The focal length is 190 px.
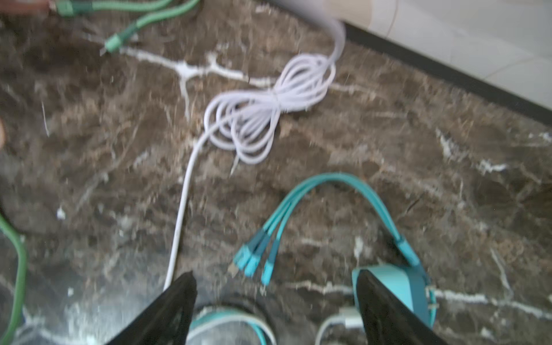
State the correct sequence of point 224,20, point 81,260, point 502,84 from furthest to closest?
point 502,84 → point 224,20 → point 81,260

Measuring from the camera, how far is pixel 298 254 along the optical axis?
162 millimetres

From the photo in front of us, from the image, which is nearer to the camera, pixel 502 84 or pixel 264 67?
pixel 264 67

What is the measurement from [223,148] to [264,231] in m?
0.075

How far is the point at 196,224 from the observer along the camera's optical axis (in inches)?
6.31

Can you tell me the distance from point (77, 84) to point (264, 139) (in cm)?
17.2

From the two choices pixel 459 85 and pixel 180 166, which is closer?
pixel 180 166

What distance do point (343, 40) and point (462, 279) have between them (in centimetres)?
23.3

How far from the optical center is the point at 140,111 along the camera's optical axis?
171 mm

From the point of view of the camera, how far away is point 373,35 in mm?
209

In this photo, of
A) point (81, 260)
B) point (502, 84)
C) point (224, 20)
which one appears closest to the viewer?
point (81, 260)

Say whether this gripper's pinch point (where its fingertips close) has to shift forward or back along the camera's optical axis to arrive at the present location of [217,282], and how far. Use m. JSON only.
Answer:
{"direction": "forward", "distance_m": 0.060}

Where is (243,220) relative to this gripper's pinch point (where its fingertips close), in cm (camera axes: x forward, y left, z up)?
(6.8, 2.7, 1.2)

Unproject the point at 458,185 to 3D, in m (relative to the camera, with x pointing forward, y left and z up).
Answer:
(0.180, -0.172, -0.013)

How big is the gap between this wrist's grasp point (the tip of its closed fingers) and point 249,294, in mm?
76

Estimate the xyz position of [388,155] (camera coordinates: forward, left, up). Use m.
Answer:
(0.180, -0.106, 0.014)

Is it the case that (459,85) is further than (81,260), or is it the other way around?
(459,85)

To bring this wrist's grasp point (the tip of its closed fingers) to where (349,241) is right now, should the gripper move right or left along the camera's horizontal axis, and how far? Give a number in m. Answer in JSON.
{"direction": "right", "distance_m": 0.064}

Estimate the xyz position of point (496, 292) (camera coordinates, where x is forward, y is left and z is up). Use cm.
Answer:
(16.8, -19.4, -9.9)

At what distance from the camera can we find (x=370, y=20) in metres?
0.214

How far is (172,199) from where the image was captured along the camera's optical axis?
162mm

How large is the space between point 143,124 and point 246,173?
0.100m

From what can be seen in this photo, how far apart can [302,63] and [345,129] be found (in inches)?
2.75

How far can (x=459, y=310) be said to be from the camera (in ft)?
0.537

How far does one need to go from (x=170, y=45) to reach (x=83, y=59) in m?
0.077

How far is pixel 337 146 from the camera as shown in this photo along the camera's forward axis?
0.584 feet

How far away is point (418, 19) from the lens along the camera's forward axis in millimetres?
199
